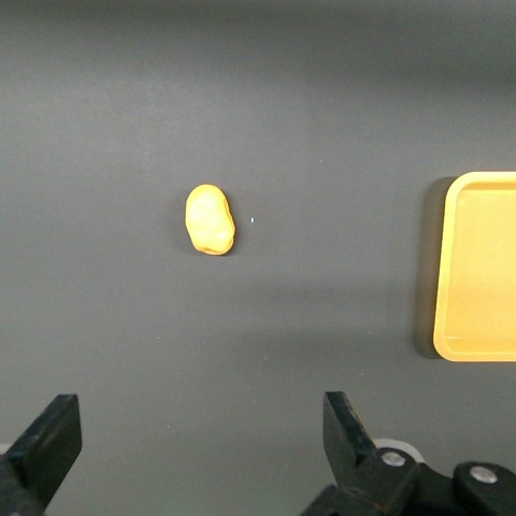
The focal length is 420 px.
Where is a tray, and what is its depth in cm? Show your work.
Position in the image: (503, 276)
Endpoints: (501, 172), (501, 360)
Size in pixels = 360 − 172 = 188 px
Real size ≈ 26.2 cm
Depth = focal length × real size / size in pixels = 420 × 26.2 / 188 = 58.5 cm
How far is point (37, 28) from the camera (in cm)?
54.2
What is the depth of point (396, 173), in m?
0.568
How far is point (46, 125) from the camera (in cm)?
56.3
